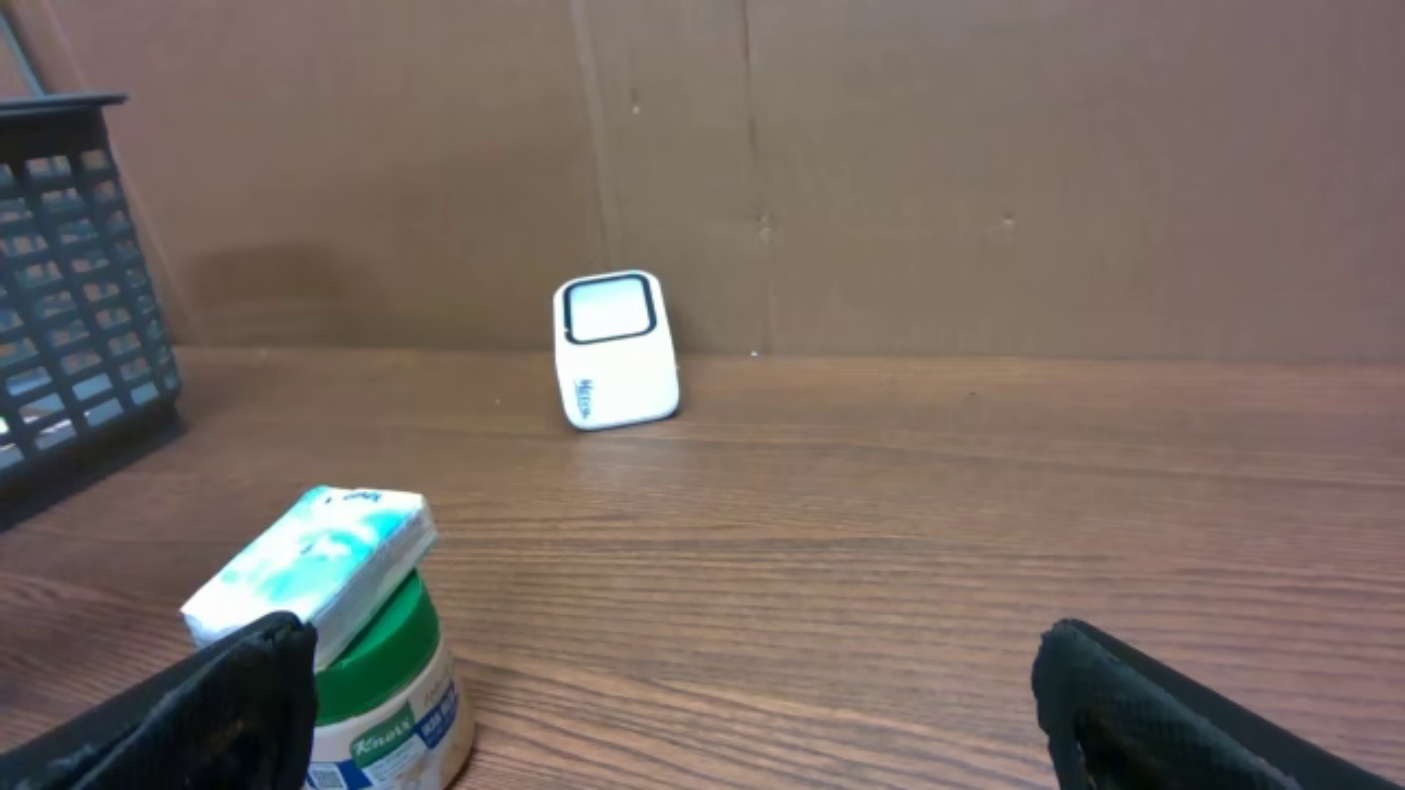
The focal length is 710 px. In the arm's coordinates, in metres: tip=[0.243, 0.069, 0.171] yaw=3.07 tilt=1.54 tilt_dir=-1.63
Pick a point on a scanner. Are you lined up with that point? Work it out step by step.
Scanner: at (615, 378)
Where the gripper would land if it went straight down: below the image
Offset right in the image ≈ -0.082 m
Offset up in the image ≈ 0.415 m
Image right, in the arm's axes = (cos(yaw), sin(yaw)) = (cos(3.07), sin(3.07)) = (-0.997, 0.072)
Image up, in the arm's axes = (-sin(yaw), cos(yaw)) = (-0.072, -0.997)
Move = offset right × image right + offset up × image up = -0.082 × (-0.997, 0.072) + 0.415 × (-0.072, -0.997) = (0.052, -0.420) m
Target = tip + move = (0.243, 0.069) + (0.052, -0.420) = (0.295, -0.351) m
Distance to move = √(0.052² + (-0.420)²) = 0.423 m
Lined up (within 0.02 m)? 0.423 ≥ 0.02, so no
